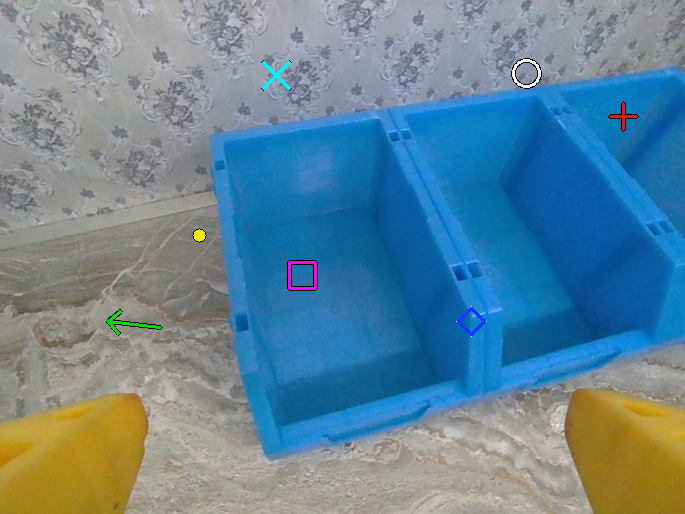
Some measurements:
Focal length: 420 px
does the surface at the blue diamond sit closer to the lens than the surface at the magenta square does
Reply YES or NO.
YES
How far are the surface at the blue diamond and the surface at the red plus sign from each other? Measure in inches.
Approximately 12.7 inches.
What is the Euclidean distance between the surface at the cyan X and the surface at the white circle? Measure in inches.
Somewhere around 11.4 inches.
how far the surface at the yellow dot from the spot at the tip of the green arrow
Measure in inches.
My estimate is 4.5 inches.
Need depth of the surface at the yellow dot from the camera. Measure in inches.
The surface at the yellow dot sits about 16.6 inches away.
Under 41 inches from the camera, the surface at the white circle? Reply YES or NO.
YES
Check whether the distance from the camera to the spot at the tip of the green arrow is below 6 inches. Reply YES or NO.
NO
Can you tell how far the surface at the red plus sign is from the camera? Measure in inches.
16.8 inches.
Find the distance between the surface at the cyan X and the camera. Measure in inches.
It's roughly 15.4 inches from the lens.
